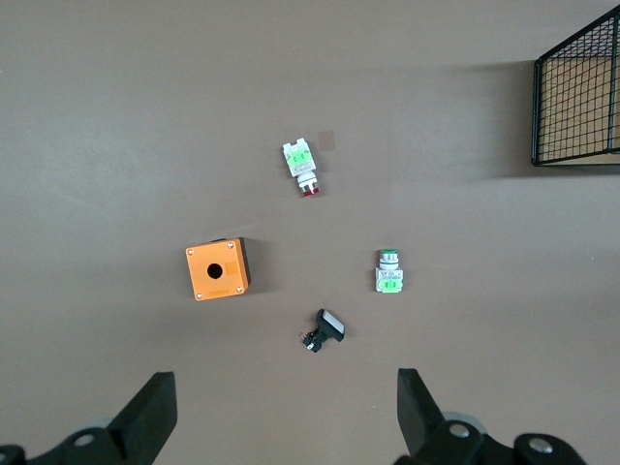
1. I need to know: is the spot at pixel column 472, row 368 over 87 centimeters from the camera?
No
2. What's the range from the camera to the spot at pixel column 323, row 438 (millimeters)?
Roughly 619 millimeters
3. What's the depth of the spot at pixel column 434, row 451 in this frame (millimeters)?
Roughly 95 millimeters
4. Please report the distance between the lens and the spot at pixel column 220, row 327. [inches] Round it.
Roughly 24 inches
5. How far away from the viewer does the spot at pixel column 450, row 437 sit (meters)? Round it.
Roughly 0.10 meters
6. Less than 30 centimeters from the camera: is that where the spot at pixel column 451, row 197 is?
No
